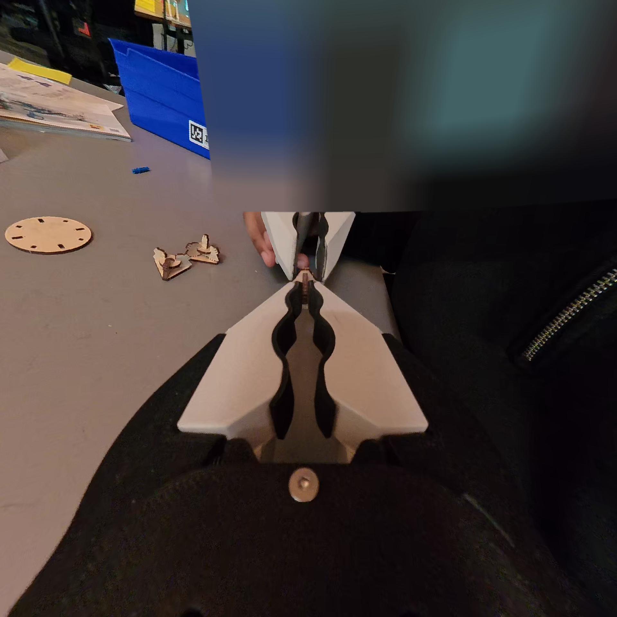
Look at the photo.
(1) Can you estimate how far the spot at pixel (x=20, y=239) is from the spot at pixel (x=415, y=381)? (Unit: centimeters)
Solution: about 30.1 cm
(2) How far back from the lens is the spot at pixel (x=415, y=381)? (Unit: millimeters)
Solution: about 77 mm
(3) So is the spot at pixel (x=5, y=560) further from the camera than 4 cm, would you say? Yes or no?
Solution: yes
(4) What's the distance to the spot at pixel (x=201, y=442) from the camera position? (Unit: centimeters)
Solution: about 6.1 cm
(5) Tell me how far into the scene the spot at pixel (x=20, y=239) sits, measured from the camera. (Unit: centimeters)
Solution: about 20.6 cm
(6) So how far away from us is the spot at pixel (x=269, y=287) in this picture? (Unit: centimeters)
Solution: about 26.6 cm
